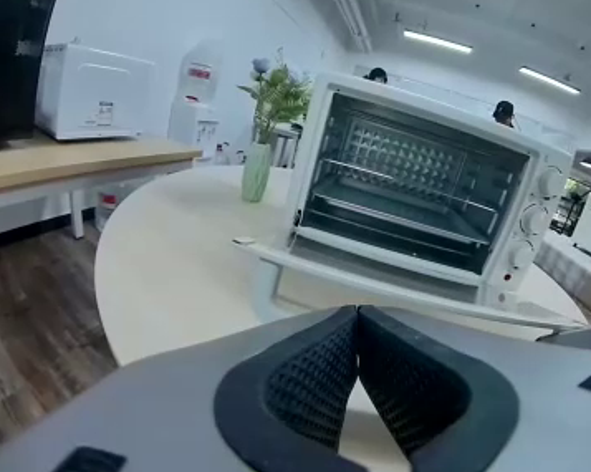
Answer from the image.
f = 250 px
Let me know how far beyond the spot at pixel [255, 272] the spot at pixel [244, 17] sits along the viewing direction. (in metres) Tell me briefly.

1.69 m.

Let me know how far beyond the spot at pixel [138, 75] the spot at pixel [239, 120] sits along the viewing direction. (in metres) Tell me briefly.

2.13 m.

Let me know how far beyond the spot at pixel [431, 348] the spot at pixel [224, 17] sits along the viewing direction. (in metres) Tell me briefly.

1.81 m.

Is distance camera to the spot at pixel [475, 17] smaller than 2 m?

No.

